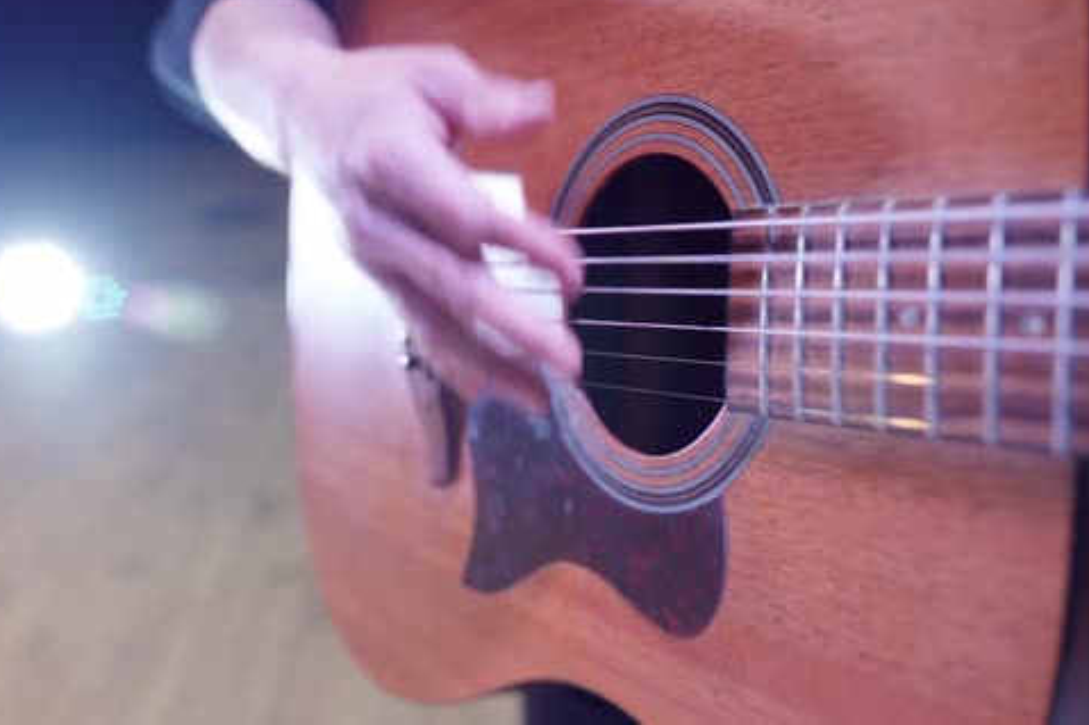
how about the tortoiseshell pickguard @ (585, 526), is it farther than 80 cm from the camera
No
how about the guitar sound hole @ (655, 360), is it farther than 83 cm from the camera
No
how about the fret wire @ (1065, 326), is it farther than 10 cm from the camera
Yes
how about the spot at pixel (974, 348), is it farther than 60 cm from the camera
No
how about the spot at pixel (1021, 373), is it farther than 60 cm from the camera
No
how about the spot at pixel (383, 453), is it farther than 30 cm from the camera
Yes
